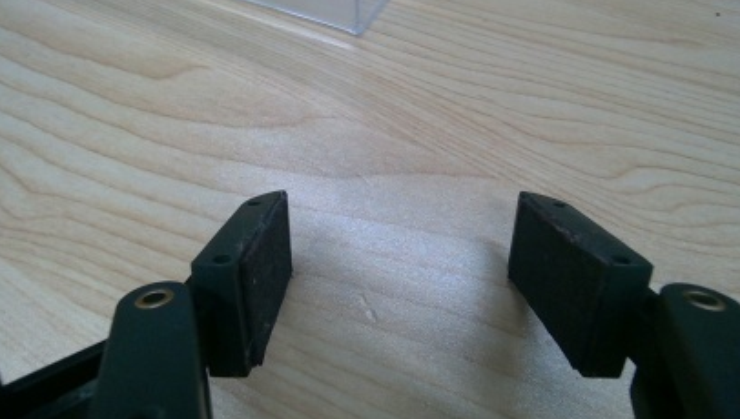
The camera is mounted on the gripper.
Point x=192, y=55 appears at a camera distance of 14.8 cm.
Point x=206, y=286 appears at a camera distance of 6.4 cm.
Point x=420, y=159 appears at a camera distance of 12.6 cm.
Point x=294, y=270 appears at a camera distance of 10.8 cm.
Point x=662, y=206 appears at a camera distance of 11.8 cm.
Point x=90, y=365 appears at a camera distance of 6.1 cm.
